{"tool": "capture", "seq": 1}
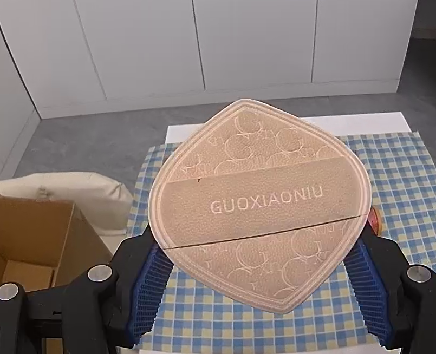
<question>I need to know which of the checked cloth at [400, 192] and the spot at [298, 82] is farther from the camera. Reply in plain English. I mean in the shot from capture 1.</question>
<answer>The spot at [298, 82] is farther.</answer>
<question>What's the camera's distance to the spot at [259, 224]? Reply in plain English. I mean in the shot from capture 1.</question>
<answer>That's 3.8 inches.</answer>
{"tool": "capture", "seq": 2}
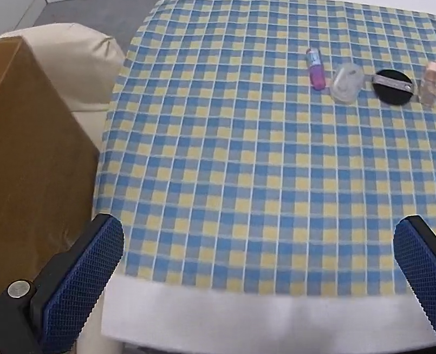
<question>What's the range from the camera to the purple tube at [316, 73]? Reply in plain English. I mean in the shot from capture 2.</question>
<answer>14.7 inches, roughly.</answer>
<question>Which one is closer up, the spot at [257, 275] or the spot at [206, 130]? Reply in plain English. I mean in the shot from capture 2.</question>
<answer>The spot at [257, 275] is nearer.</answer>
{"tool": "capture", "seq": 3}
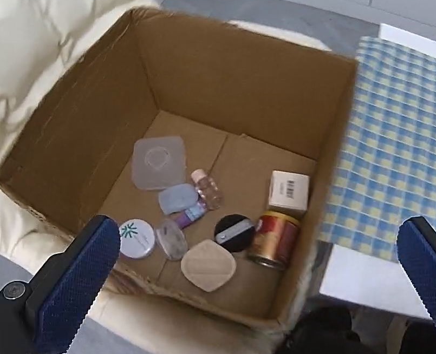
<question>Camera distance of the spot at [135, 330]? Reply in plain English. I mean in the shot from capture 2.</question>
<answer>Depth: 11.7 inches.</answer>
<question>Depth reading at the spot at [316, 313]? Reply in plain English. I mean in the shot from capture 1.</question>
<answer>17.8 inches from the camera.</answer>
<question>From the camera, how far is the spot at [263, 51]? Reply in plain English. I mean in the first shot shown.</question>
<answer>49.9 inches from the camera.</answer>
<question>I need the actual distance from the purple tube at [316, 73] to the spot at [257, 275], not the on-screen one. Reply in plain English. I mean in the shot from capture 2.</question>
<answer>That's roughly 9.5 inches.</answer>
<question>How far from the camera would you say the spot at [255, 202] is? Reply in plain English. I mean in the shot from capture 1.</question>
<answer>That's 3.9 inches.</answer>
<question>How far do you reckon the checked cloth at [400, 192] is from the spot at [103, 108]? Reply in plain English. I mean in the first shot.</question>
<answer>Around 53.2 inches, point to point.</answer>
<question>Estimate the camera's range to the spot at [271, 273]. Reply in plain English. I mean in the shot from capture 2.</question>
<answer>12.1 inches from the camera.</answer>
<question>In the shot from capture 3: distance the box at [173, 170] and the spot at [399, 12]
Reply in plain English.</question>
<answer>Just about 47.2 inches.</answer>
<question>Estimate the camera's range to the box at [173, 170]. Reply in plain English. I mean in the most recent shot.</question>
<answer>Somewhere near 19.3 inches.</answer>
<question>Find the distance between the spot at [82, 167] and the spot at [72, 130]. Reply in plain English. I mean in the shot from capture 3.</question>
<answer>About 2.6 inches, straight-line.</answer>
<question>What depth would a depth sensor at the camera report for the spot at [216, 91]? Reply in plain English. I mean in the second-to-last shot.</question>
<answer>That's 15.6 inches.</answer>
